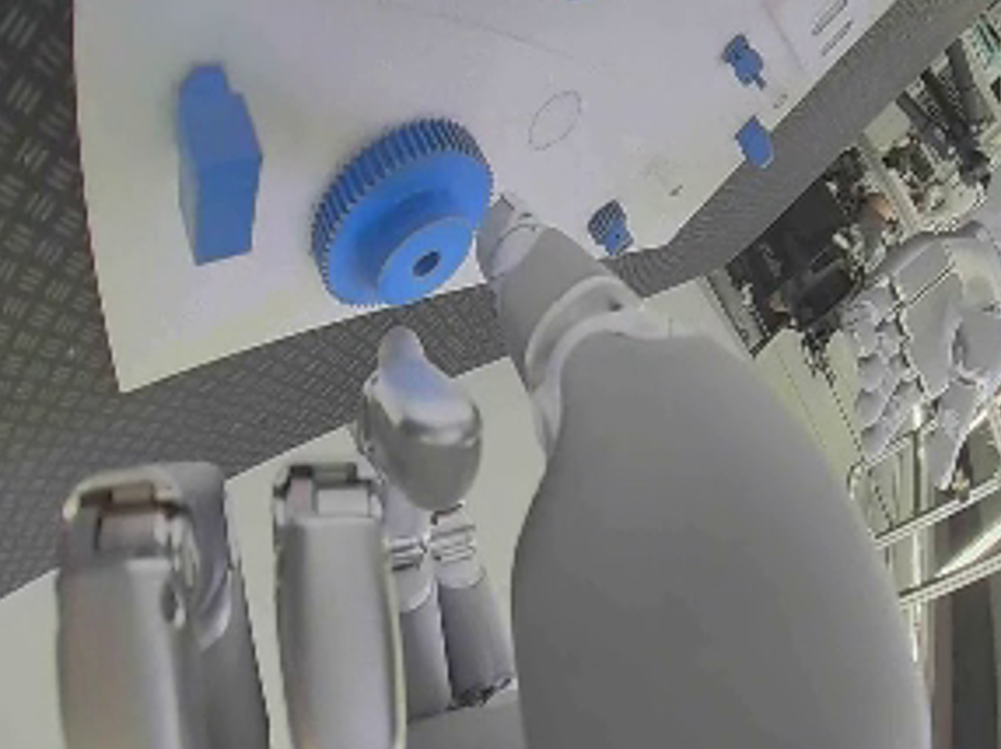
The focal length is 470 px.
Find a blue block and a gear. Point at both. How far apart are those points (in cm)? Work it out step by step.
Blue block: at (218, 162), depth ≈ 6.7 cm
Gear: at (404, 215), depth ≈ 13.0 cm
Difference across the image ≈ 2.2 cm
Depth difference = 13.0 - 6.7 = 6.3 cm
Distance = sqrt(difference across the image^2 + depth difference^2) = sqrt(2.2^2 + 6.3^2) = 6.7 cm
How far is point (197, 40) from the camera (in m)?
0.064
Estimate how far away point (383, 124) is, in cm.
11.7
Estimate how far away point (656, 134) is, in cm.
21.9
